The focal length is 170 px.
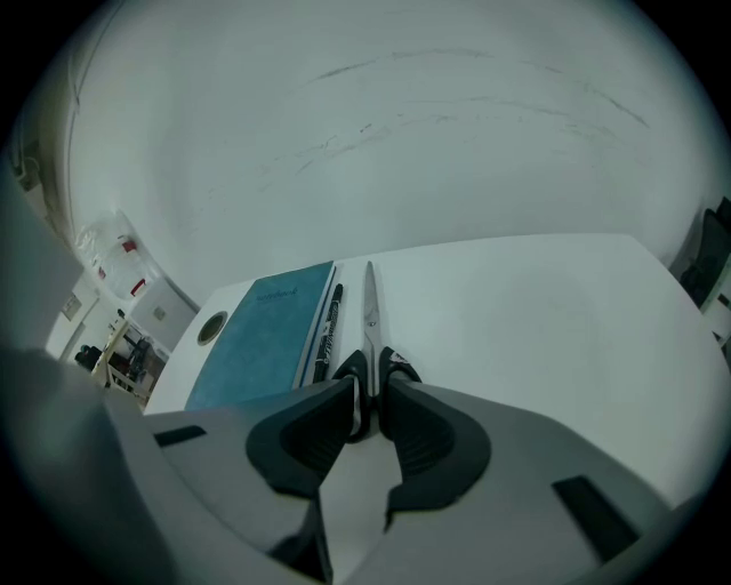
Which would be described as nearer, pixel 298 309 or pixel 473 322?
pixel 473 322

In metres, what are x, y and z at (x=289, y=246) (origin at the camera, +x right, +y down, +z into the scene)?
(-0.222, -0.135, 0.458)

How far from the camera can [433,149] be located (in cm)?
27.1

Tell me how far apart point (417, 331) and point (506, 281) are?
110mm

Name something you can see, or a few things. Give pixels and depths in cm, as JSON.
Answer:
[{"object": "scissors", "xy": [370, 299], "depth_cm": 17.7}, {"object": "black pen", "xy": [331, 321], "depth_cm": 16.3}]

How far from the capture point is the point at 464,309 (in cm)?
14.2

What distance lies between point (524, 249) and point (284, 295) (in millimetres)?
314

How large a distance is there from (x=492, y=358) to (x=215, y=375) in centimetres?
26.5

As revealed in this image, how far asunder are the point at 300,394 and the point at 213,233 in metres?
0.66

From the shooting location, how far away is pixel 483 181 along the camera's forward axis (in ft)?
0.96

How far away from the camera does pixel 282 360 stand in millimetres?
136

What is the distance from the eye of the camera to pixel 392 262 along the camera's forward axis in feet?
0.72

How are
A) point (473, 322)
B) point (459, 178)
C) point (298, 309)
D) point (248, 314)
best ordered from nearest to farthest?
point (473, 322)
point (298, 309)
point (248, 314)
point (459, 178)

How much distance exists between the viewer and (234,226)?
42.7 cm

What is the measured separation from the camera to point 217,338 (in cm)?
18.5

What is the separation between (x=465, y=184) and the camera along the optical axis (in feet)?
1.00

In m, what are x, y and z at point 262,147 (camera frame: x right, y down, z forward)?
(-0.241, -0.332, 0.287)

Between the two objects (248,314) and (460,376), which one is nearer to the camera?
(460,376)
